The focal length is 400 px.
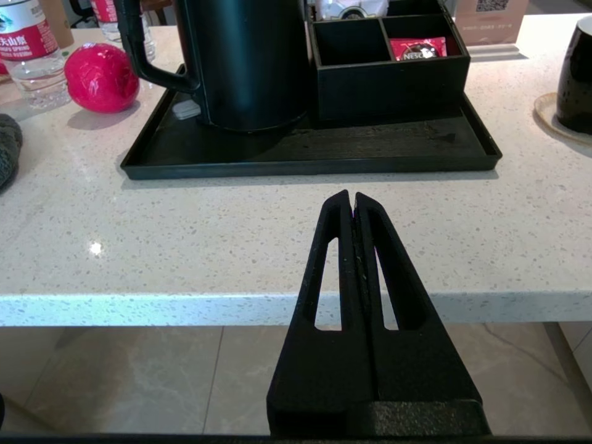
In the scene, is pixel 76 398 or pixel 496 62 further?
pixel 76 398

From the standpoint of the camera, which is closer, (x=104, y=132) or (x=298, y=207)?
(x=298, y=207)

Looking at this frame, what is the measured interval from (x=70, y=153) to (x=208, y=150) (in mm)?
150

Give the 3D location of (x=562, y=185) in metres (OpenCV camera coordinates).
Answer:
(0.242, -0.033, 0.350)

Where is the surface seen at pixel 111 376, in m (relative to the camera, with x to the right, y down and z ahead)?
(-0.525, 0.442, 1.157)

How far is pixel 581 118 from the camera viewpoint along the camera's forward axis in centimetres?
39.6

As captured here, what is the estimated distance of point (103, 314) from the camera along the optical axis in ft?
1.014

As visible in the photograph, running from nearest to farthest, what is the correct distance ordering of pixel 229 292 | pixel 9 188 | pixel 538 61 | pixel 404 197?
pixel 229 292 < pixel 404 197 < pixel 9 188 < pixel 538 61

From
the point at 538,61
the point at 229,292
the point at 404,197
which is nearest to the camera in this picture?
the point at 229,292

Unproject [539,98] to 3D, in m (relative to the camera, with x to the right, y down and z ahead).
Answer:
(0.290, -0.148, 0.463)

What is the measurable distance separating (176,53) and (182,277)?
46.9cm

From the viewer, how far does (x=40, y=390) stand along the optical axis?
114.7 cm

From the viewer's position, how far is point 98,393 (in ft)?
3.700

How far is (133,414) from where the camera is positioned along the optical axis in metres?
1.078

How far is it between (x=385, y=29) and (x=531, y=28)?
1.131ft

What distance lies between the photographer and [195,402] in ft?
3.558

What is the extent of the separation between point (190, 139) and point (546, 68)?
18.82 inches

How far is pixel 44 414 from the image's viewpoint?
3.618 ft

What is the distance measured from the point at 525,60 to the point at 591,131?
7.94 inches

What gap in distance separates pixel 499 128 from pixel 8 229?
1.604 feet

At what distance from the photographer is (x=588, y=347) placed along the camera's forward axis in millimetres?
959

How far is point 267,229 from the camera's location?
339 millimetres
